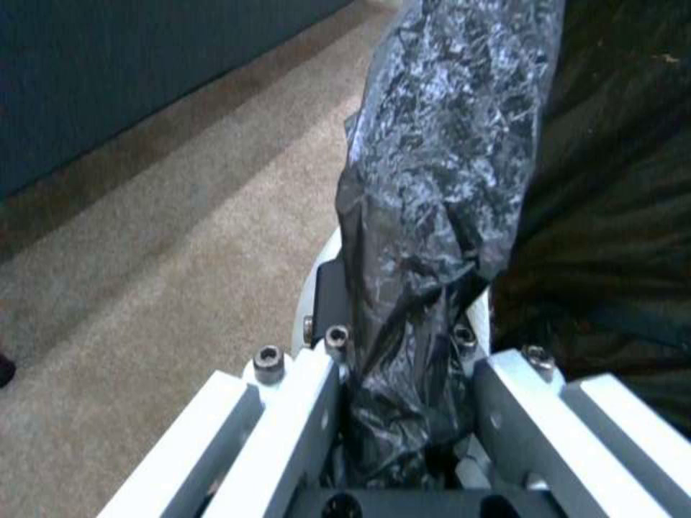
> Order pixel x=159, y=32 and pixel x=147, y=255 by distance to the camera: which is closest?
When pixel x=159, y=32 and pixel x=147, y=255 are compared by distance to the camera, the closer is pixel x=159, y=32.
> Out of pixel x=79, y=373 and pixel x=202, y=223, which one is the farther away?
Comparing pixel x=202, y=223 and pixel x=79, y=373, the more distant object is pixel x=202, y=223.
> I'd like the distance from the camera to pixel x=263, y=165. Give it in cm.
Pixel x=263, y=165 appears at a camera distance of 62.9 cm.
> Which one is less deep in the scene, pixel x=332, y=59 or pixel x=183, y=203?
In the depth comparison of pixel x=332, y=59 and pixel x=183, y=203, the closer one is pixel x=183, y=203.
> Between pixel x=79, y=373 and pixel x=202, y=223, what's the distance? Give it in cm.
The vector from pixel x=79, y=373 to pixel x=202, y=223 has a length of 21.6 cm.
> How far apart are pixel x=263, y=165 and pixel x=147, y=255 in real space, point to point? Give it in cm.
The actual distance between pixel x=263, y=165 and pixel x=147, y=255 is close to 22.3 cm.
